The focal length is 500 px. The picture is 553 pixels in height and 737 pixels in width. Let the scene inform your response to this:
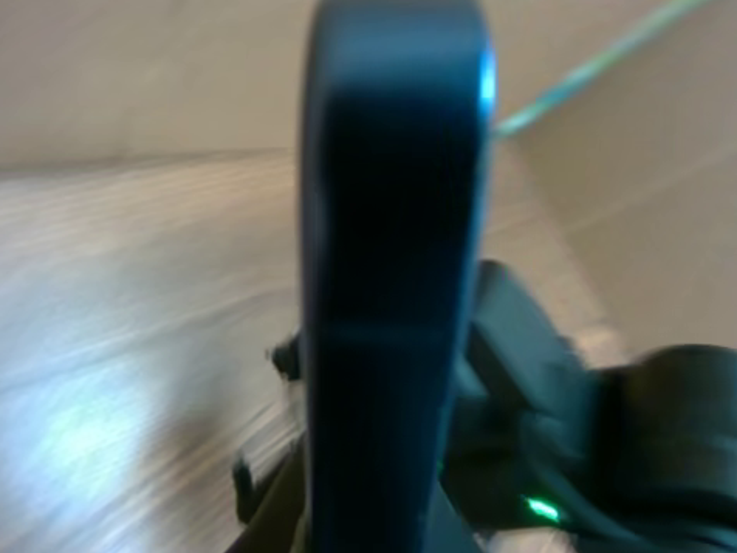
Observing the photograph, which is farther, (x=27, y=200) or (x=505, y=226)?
(x=505, y=226)

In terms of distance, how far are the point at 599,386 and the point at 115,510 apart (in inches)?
12.83

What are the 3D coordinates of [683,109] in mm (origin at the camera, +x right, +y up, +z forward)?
(470, 250, 775)

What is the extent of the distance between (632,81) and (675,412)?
0.783 m

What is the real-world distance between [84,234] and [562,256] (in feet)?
2.563

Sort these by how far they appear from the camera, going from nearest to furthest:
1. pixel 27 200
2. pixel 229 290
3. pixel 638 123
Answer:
pixel 27 200
pixel 229 290
pixel 638 123

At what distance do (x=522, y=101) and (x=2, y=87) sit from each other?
74.5 centimetres

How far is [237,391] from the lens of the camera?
0.437m

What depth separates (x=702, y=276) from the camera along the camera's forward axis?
802mm

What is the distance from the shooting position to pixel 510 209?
87.9cm

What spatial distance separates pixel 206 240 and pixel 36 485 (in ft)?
0.805

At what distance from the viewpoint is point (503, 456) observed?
0.198m

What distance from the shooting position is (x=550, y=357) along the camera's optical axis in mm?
206

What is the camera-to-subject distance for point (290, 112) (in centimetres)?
51.5

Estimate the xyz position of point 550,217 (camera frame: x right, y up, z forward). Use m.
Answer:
(0.331, 0.108, 0.940)

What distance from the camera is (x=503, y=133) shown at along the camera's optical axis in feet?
3.153

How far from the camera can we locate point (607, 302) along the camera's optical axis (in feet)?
2.966

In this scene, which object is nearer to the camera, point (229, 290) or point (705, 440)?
point (705, 440)

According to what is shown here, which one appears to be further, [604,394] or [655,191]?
[655,191]

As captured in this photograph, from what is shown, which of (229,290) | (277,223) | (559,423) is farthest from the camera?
(277,223)

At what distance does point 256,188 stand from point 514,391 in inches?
16.66

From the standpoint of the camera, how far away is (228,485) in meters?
0.400

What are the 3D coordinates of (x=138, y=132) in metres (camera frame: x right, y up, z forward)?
(-0.198, 0.124, 0.421)
